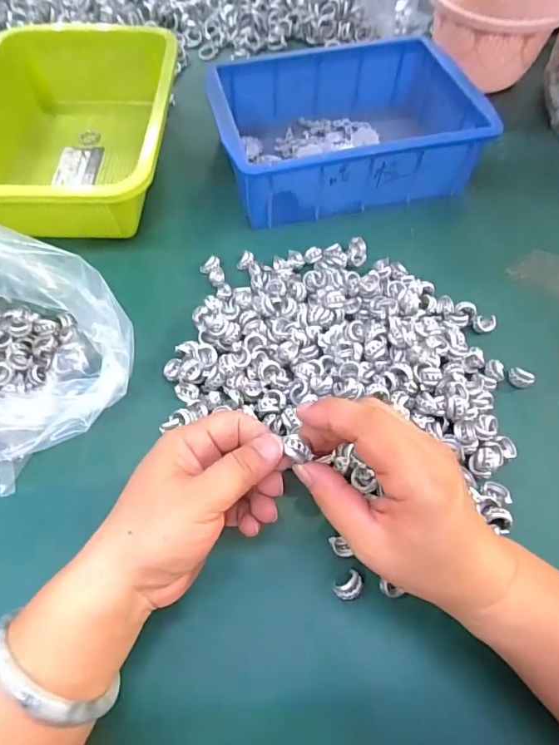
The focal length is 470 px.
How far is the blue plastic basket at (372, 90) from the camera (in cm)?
46.8
